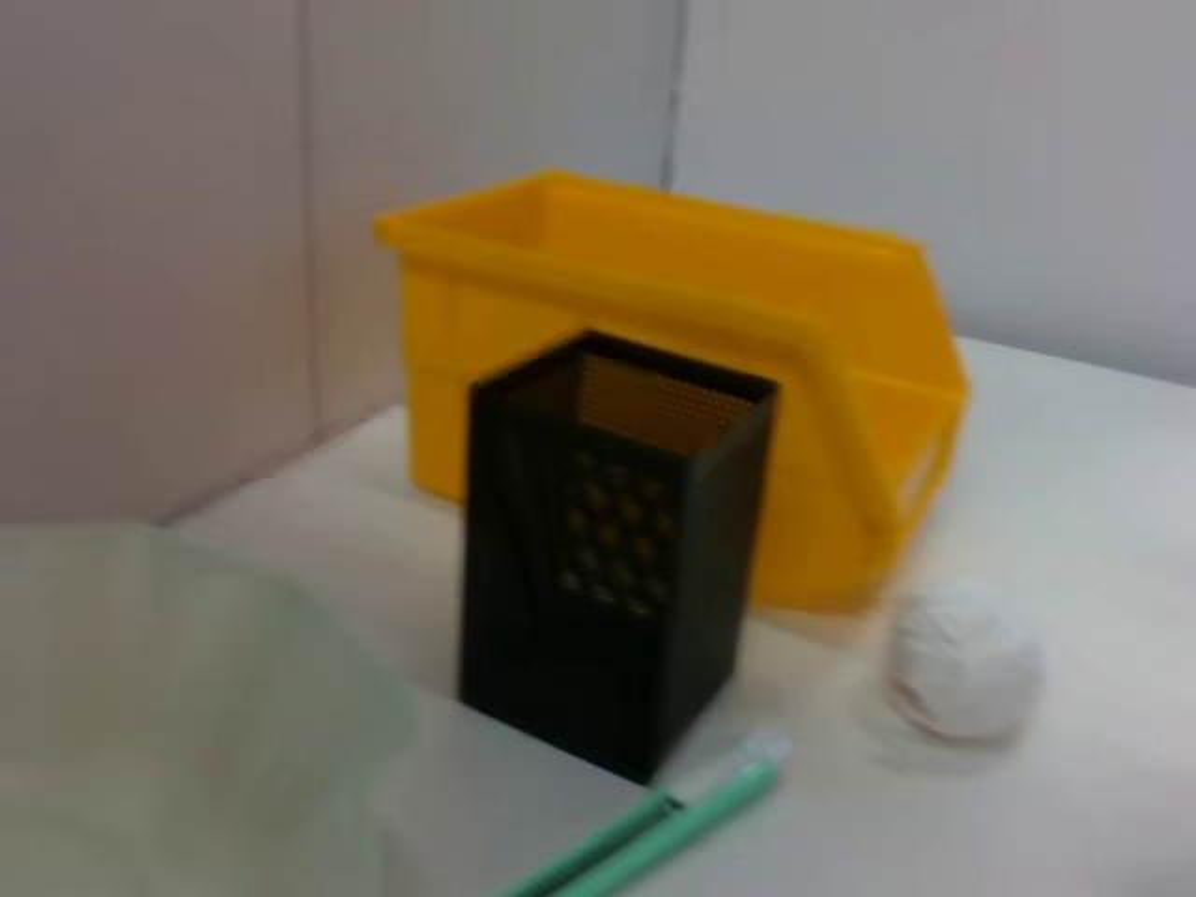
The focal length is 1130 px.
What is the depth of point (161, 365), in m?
0.43
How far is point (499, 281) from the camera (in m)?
0.43
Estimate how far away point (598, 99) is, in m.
0.72
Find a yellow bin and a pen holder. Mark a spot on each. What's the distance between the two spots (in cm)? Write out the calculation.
Yellow bin: at (666, 290), depth ~ 39.3 cm
Pen holder: at (621, 453), depth ~ 30.6 cm
Gap across the image ~ 5.9 cm
Depth gap = 39.3 - 30.6 = 8.7 cm
Total distance = sqrt(gap across the image**2 + depth gap**2) = sqrt(5.9**2 + 8.7**2) = 10.5 cm
